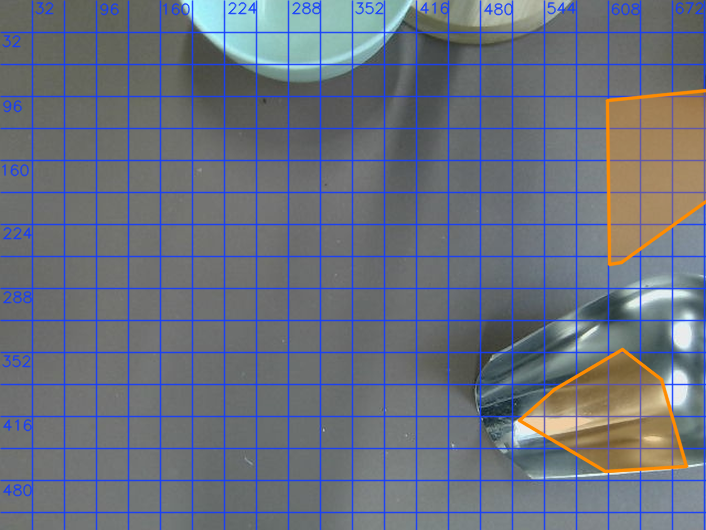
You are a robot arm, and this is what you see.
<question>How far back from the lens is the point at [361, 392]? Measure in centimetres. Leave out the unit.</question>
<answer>30.2</answer>
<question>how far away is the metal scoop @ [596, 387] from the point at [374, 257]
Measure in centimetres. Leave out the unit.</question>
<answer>14.4</answer>
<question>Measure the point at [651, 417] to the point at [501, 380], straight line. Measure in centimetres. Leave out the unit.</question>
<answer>8.2</answer>
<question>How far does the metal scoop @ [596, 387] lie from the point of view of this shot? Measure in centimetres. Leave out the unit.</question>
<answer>28.4</answer>
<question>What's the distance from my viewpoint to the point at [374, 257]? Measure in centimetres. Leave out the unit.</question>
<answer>30.9</answer>
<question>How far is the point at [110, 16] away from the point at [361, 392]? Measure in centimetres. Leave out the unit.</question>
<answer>28.6</answer>
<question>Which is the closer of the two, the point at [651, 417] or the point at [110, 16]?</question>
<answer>point at [651, 417]</answer>
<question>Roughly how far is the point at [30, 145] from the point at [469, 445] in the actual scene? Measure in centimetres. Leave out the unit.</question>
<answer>32.7</answer>
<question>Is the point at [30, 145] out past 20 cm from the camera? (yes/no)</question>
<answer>Yes.</answer>
